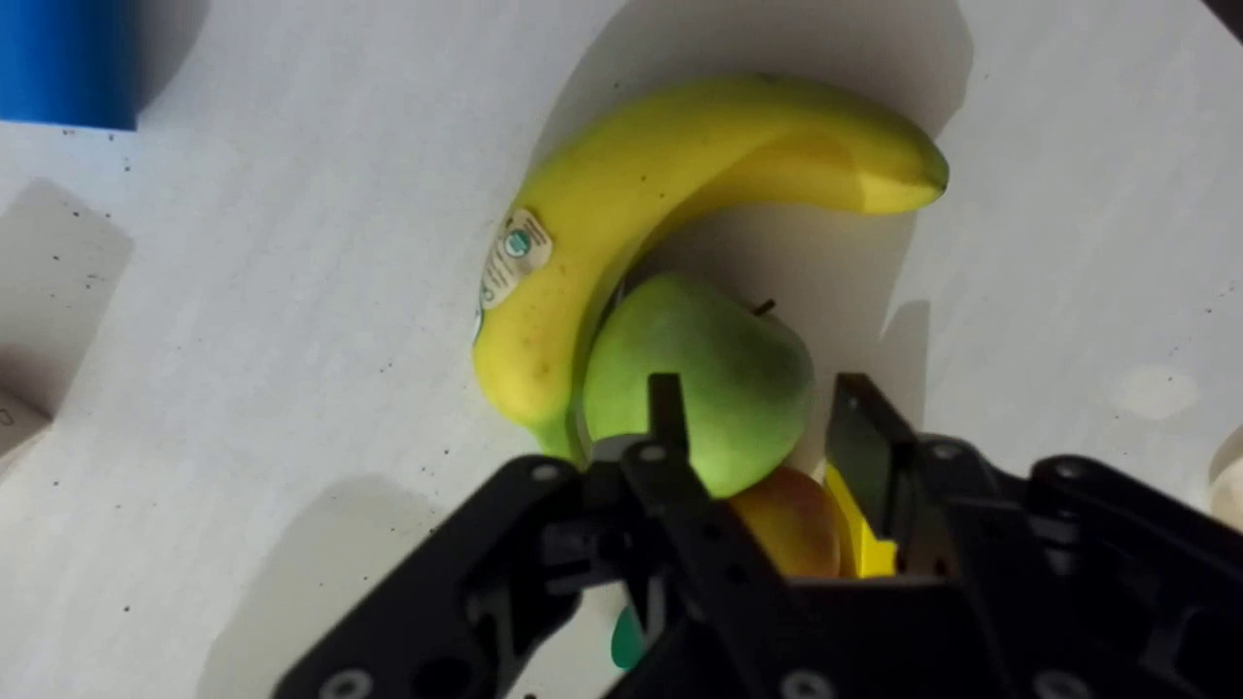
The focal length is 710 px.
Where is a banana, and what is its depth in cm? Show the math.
Position in the image: (744, 139)
Opposite edges: (476, 375), (854, 95)
Apparent size = √((854 − 476)² + (375 − 95)²) = 470 px
Actual size ≈ 15.0 cm
Distance = focal length × actual size ÷ apparent size = 710 × 15.0 ÷ 470 = 22.7 cm
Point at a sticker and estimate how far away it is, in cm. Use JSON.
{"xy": [520, 253], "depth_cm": 20.7}
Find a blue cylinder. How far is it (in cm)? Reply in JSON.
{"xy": [66, 37], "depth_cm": 17.4}
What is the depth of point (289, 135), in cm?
21.3
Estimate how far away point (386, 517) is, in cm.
24.9
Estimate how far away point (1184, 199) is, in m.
0.302
